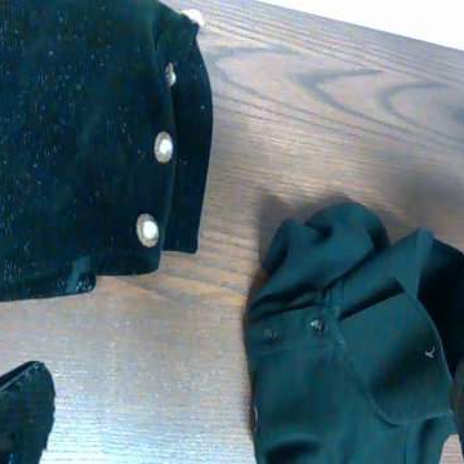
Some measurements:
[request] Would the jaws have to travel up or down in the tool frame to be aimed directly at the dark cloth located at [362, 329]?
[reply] down
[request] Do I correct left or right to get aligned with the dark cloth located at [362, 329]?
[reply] right
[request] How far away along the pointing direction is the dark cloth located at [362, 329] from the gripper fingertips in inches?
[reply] 6.4
